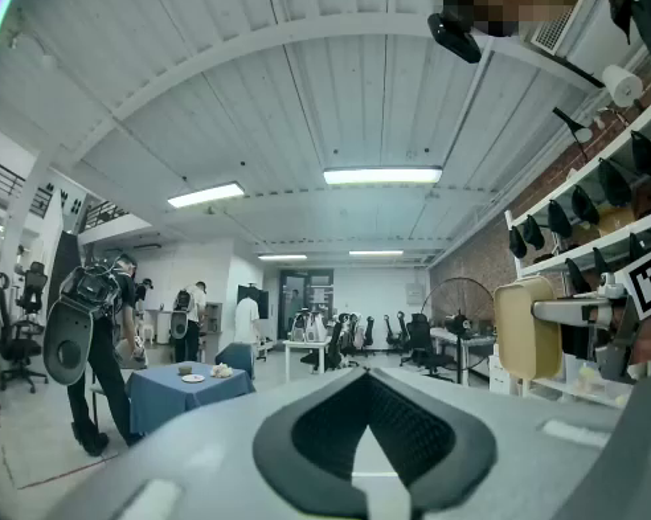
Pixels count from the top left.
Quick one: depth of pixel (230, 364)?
Around 1.80 m.

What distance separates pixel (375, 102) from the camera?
Around 1.47 m.

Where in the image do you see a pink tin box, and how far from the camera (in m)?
Pink tin box not visible.

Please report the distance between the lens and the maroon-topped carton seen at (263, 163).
Not found.

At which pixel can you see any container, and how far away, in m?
(527, 327), 0.19 m

